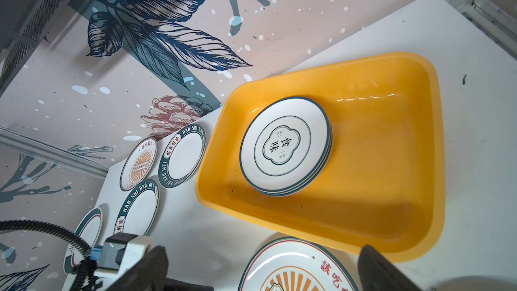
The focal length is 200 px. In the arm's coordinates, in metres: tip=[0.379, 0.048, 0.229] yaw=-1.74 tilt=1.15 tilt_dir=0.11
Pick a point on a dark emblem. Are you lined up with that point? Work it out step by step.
Dark emblem: at (285, 145)
Where the gripper would land if lowered straight down: (347, 273)
Offset right in the image ≈ -0.059 m
Offset up in the image ≈ 0.188 m
Image right, in the arm's axes = (cos(yaw), sin(yaw)) = (cos(-1.74), sin(-1.74)) = (-0.168, -0.986)
Image up, in the arm's axes = (-sin(yaw), cos(yaw)) = (0.986, -0.168)
Move = offset right × image right + offset up × image up = -0.059 × (-0.168, -0.986) + 0.188 × (0.986, -0.168) = (0.195, 0.027) m
Target = tip + move = (0.379, 0.048) + (0.195, 0.027) = (0.574, 0.075) m
Length of the move = √(0.195² + 0.027²) = 0.197 m
Lined up (within 0.02 m)? 0.197 ≥ 0.02, so no
